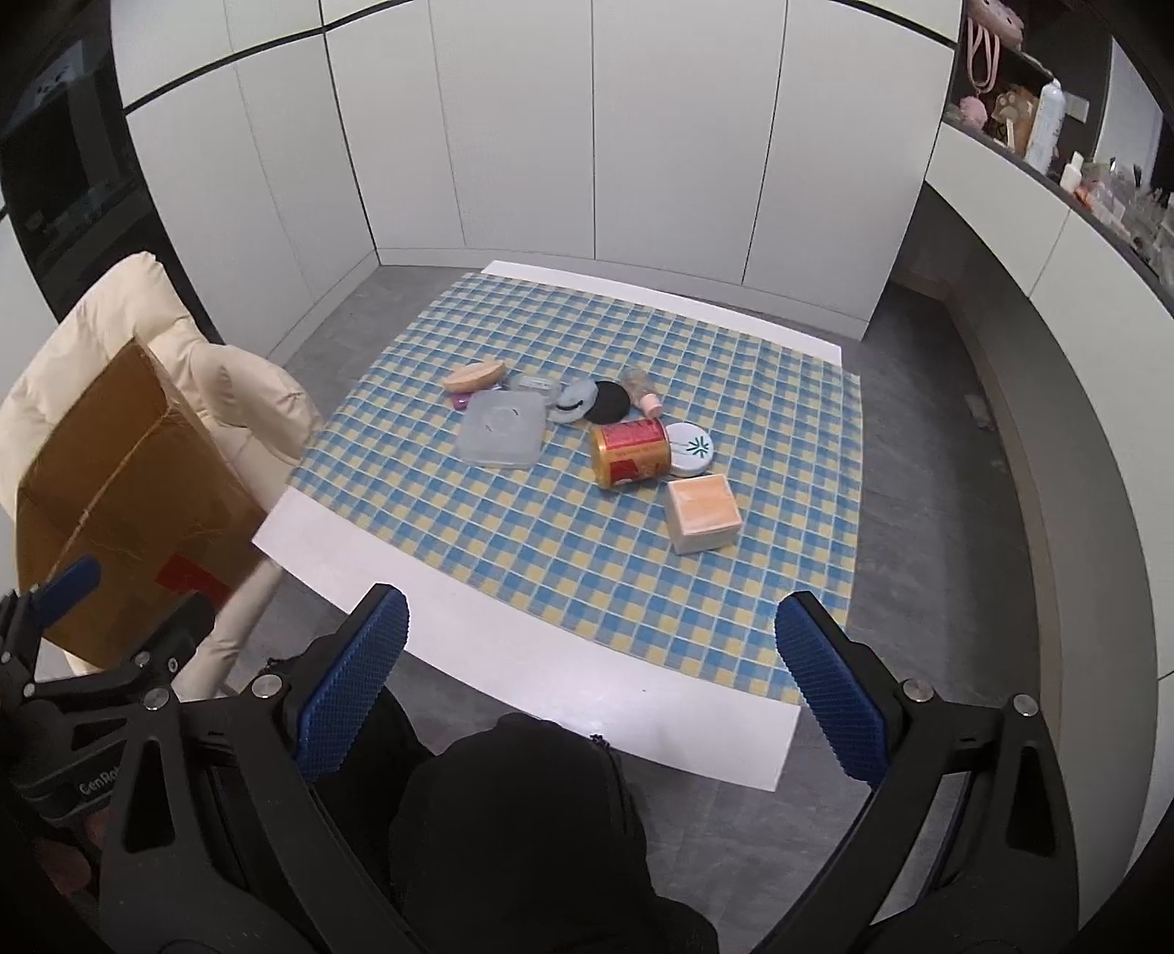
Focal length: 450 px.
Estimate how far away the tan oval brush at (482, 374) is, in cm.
48.4
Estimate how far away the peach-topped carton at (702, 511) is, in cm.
37.7
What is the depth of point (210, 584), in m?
0.36
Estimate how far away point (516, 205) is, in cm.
124.9
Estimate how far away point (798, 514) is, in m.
0.40
